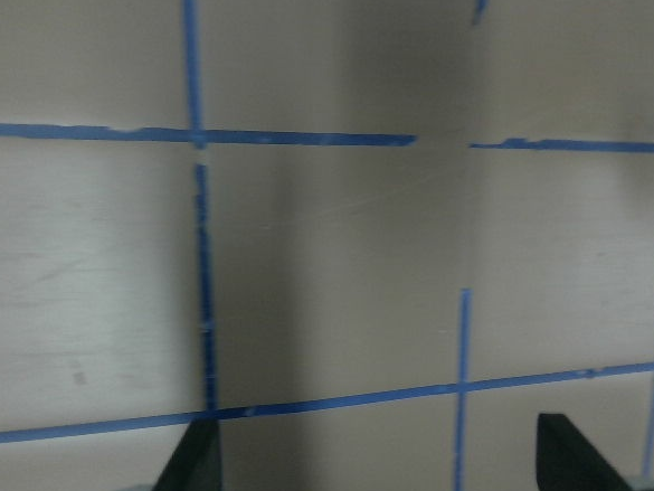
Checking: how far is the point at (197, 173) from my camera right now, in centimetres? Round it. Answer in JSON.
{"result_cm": 41}

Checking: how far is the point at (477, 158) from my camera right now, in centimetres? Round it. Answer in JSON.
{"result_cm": 47}

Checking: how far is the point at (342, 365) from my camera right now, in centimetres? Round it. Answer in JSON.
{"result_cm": 48}

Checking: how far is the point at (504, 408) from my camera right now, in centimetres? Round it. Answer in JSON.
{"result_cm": 54}

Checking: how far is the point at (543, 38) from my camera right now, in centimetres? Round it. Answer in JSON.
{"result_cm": 47}

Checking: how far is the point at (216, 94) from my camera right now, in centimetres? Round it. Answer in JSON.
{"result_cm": 40}

